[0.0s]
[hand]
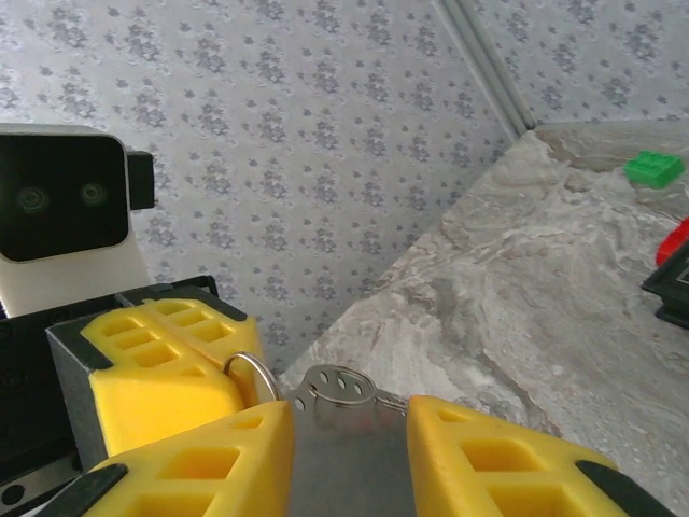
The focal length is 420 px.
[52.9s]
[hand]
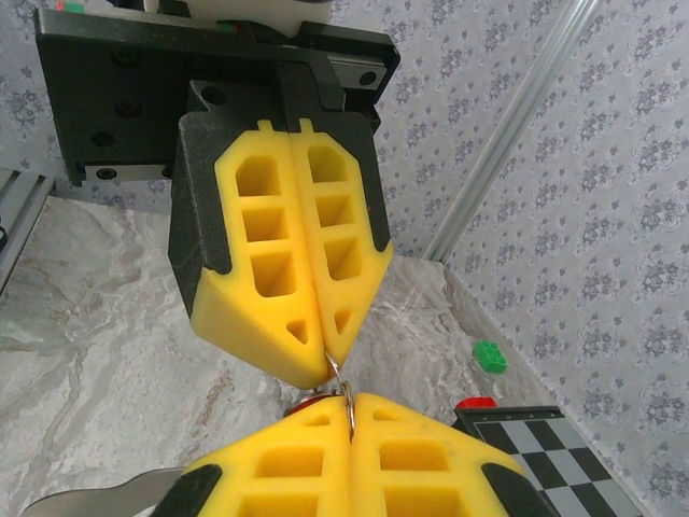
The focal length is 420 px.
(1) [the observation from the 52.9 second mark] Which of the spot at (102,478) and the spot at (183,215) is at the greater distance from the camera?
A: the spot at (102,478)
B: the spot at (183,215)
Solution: A
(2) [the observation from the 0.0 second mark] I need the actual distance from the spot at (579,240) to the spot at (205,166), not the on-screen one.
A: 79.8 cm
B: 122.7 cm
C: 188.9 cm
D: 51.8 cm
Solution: D
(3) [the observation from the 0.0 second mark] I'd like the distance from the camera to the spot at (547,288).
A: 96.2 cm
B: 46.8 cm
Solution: B
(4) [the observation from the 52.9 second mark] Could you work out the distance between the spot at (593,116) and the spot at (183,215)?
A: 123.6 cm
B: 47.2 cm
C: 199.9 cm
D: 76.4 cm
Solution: D
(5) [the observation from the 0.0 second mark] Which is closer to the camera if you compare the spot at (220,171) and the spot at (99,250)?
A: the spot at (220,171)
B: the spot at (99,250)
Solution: B
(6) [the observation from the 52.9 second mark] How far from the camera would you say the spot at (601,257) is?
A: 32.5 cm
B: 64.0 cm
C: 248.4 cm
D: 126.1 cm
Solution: B
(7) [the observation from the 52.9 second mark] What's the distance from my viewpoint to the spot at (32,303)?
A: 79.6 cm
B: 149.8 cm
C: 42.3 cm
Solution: C
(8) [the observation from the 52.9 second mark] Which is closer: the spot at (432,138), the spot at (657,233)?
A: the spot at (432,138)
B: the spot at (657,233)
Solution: B
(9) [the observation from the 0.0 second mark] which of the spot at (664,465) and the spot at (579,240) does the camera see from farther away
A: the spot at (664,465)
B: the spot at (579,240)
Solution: B
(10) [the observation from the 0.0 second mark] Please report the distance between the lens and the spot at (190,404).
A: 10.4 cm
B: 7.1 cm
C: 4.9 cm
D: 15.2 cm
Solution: A
